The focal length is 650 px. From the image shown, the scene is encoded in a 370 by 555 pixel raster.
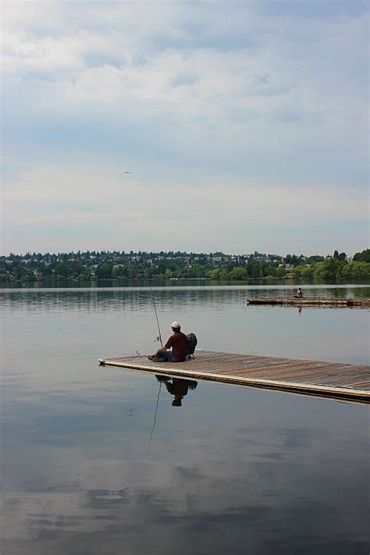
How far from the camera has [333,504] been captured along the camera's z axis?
33.0 ft

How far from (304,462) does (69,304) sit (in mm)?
67955

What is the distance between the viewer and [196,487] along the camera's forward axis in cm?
1102

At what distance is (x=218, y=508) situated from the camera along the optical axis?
33.0 feet

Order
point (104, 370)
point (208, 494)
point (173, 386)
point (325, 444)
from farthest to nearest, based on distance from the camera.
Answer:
point (104, 370)
point (173, 386)
point (325, 444)
point (208, 494)

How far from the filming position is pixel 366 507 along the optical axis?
9.91 m

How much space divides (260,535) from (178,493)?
6.69 ft

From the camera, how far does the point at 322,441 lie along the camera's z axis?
1382 centimetres

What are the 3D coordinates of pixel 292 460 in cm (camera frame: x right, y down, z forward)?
(204, 348, 1244)

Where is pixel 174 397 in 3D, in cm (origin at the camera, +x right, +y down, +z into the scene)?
(-31, 354, 1927)

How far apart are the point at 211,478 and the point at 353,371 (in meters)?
11.1

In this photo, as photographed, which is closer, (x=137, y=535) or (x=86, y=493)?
(x=137, y=535)

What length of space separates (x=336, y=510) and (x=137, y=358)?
1674cm

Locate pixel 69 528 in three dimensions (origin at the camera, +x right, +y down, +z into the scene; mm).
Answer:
(-1663, 3630, 9438)

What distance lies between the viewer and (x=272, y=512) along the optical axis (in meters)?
9.84

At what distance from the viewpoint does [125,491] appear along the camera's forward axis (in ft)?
35.9

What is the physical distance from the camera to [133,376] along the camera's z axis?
77.0 feet

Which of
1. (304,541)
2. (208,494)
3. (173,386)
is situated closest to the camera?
(304,541)

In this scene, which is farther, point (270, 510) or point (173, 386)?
point (173, 386)

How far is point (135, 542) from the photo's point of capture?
353 inches

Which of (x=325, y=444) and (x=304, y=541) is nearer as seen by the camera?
(x=304, y=541)

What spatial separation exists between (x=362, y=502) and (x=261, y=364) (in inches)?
523

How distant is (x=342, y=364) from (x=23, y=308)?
54.6m
